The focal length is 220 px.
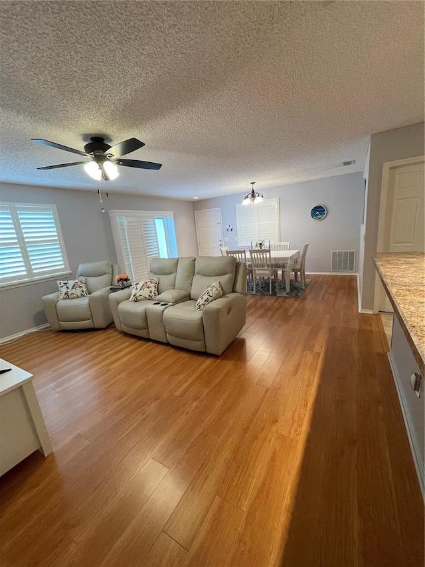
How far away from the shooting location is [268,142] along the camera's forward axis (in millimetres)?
2807

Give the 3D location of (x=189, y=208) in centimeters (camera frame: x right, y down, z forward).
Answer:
(-76, -250, 734)

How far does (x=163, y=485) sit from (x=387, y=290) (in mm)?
1674

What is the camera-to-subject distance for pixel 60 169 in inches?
121

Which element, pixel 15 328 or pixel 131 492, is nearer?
pixel 131 492

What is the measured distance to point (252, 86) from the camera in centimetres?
166

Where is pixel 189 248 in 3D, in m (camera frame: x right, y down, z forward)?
(-0.78, -1.19, 7.46)

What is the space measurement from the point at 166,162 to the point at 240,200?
3.77 meters

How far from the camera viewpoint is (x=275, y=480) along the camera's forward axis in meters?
1.25

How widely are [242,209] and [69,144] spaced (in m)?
4.89

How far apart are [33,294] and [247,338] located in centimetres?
365

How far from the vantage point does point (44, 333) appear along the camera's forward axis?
3609 millimetres

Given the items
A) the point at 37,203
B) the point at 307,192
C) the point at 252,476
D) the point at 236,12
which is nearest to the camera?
the point at 236,12

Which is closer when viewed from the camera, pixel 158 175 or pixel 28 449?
pixel 28 449

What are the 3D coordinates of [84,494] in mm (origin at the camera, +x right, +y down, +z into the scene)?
(-734, 1202, 1257)

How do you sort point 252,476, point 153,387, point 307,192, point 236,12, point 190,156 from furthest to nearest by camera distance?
point 307,192 > point 190,156 > point 153,387 > point 252,476 > point 236,12

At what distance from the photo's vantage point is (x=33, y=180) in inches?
136

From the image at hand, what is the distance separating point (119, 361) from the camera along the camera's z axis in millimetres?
2598

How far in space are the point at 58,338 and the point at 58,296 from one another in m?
0.68

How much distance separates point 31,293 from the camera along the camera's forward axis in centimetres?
373

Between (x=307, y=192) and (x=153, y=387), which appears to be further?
(x=307, y=192)

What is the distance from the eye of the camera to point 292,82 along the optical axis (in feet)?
5.40

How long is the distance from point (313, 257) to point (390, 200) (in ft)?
9.86
